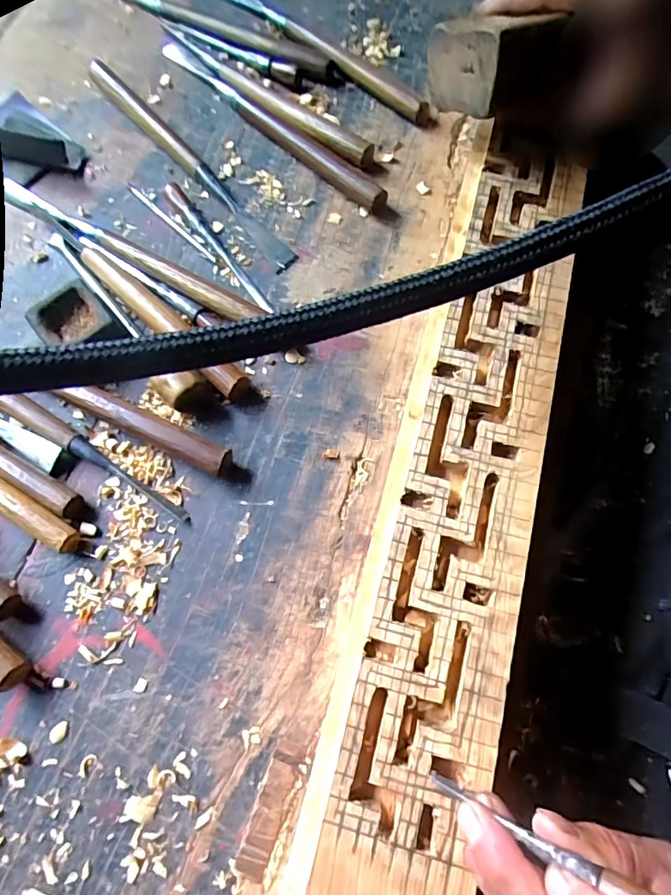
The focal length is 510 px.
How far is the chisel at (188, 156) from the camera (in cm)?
38.9
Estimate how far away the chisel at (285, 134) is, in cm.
39.7
